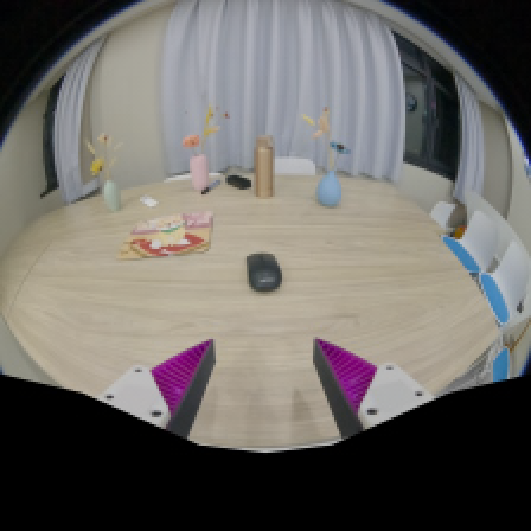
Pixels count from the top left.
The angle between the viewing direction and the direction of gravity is 50°.
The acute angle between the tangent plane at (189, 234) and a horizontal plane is 2°.
